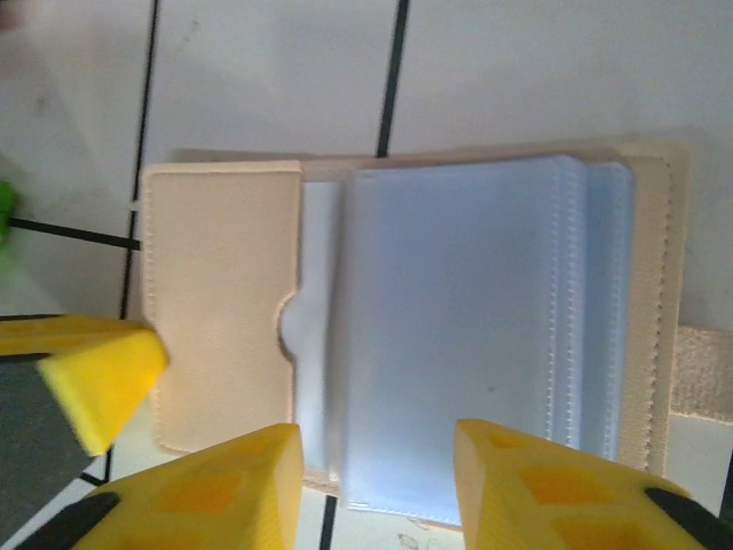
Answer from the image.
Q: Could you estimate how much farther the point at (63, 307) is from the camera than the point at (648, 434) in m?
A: The point at (63, 307) is farther by 0.083 m.
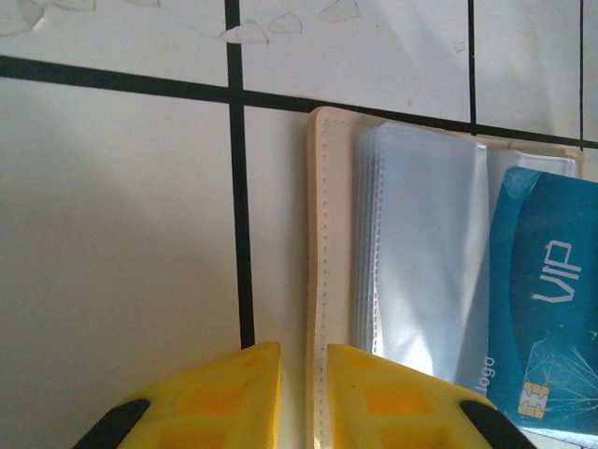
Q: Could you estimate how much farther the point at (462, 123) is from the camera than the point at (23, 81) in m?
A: The point at (462, 123) is farther by 0.072 m.
